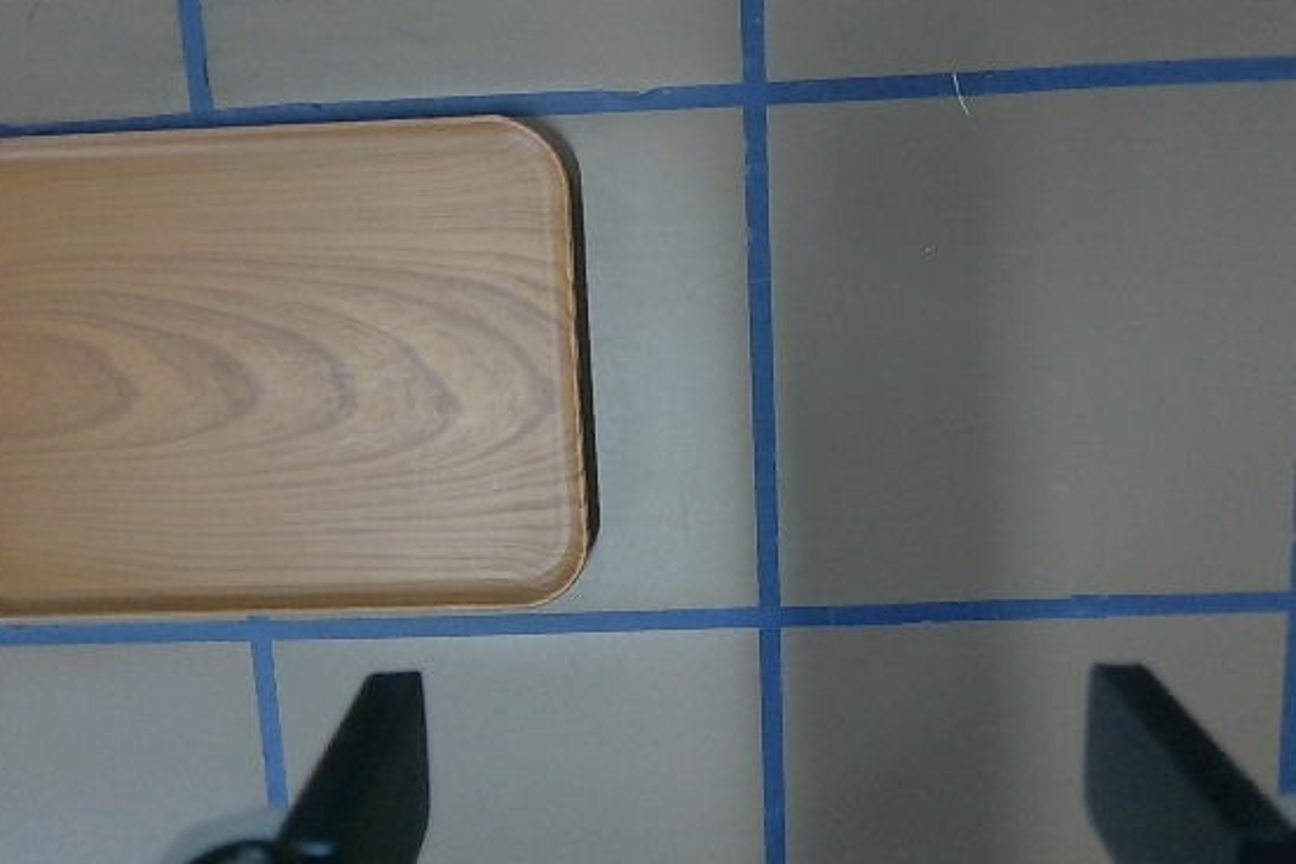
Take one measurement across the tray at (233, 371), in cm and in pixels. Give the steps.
Physical span ≈ 22.4 cm
Edges: (234, 130), (254, 608)
Span in the image = √((254 − 234)² + (608 − 130)²) = 478 px
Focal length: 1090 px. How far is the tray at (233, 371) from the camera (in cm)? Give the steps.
Distance = focal length × physical span / span in the image = 1090 × 22.4 / 478 = 51.1 cm
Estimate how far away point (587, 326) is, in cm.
49.0
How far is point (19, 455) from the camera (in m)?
0.508
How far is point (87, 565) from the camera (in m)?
0.517
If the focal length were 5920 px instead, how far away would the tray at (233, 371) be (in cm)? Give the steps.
Distance = focal length × physical span / span in the image = 5920 × 22.4 / 478 = 277.4 cm
